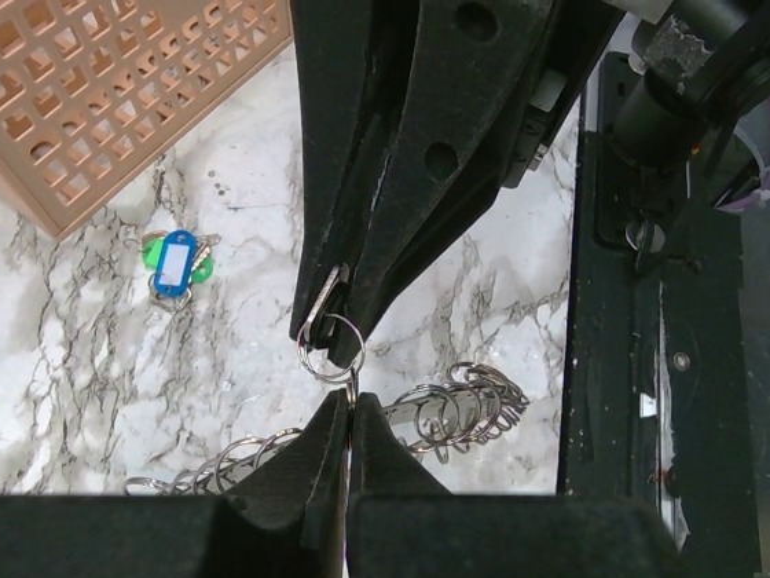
1. After a horizontal flip of the picture, would the black base rail at (649, 344) sit further to the right or left than the blue-green tag at (175, 264)?
left
2. After a horizontal mirror of the image, is the blue-green tag at (175, 264) found to the right or left of the black base rail at (649, 344)?
right
